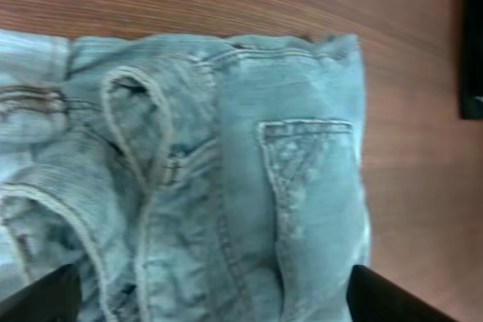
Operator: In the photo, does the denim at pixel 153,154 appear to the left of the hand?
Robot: yes
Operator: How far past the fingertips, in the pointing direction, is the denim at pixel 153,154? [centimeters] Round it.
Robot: approximately 4 cm
